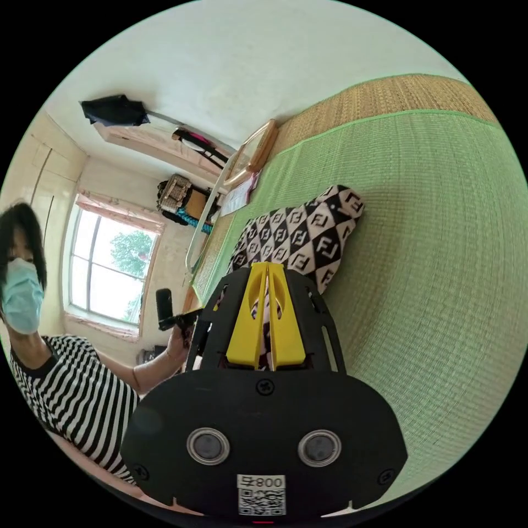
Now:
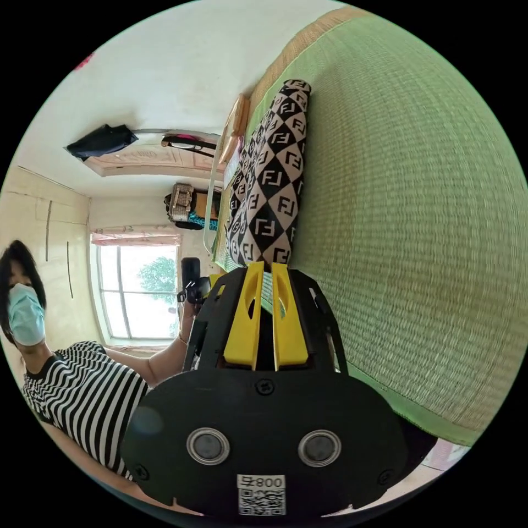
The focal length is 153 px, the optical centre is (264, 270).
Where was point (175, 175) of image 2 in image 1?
[176, 166]
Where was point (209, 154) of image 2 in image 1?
[218, 163]
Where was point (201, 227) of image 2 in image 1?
[187, 224]
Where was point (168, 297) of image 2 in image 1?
[135, 281]
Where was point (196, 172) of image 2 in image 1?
[199, 171]
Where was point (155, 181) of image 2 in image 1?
[156, 164]
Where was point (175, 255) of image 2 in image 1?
[152, 243]
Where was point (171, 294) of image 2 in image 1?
[139, 279]
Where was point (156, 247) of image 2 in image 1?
[137, 228]
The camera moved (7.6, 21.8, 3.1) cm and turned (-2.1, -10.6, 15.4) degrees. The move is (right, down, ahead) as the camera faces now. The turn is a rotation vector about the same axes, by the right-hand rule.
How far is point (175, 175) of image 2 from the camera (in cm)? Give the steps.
Match in image 1: (176, 166)
Lens distortion: too large to triangulate
Depth by eye ≈ 171.3 cm
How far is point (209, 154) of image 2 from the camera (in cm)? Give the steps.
Match in image 1: (218, 163)
Lens distortion: too large to triangulate
Depth by eye ≈ 115.0 cm
